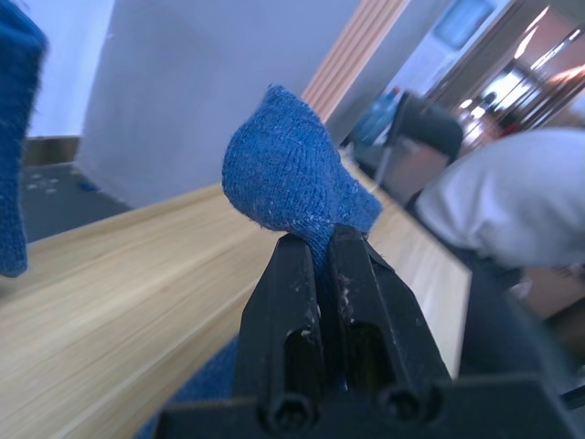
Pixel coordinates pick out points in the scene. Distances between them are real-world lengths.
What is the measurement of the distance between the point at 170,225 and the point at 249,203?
0.21 metres

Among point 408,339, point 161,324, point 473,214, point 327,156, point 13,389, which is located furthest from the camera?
point 473,214

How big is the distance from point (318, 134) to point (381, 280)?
5.4 centimetres

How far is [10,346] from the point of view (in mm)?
179

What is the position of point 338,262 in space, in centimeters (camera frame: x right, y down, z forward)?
(0.9, 0.8, 7.5)

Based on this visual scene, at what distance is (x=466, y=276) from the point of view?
0.54 metres

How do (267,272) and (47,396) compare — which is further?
(47,396)

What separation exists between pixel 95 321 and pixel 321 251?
7.20 inches

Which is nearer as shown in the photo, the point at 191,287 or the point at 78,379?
the point at 78,379

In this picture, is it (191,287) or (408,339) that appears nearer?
(408,339)

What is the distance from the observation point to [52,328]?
0.639 feet

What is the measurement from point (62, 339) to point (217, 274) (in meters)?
0.12

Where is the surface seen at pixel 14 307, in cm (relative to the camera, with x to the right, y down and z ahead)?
(-15.1, 4.6, 19.0)

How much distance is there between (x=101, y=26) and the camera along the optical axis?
2.956ft

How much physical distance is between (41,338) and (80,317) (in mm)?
22

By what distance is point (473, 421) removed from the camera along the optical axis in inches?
1.78

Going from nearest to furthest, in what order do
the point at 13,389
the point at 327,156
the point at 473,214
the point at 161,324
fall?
the point at 327,156 < the point at 13,389 < the point at 161,324 < the point at 473,214

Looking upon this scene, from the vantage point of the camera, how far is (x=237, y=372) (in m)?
0.06

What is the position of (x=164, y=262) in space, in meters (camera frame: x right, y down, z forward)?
(-0.097, 0.031, 0.266)

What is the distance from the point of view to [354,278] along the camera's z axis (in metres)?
0.07

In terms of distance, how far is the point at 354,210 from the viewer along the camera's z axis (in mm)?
110

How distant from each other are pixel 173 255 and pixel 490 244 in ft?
2.64

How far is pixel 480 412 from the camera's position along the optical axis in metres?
0.05
